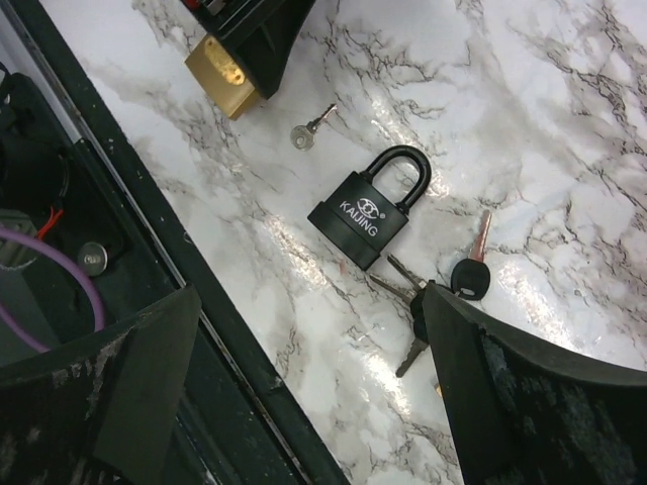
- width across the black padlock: 5 centimeters
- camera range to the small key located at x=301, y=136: 31 centimeters
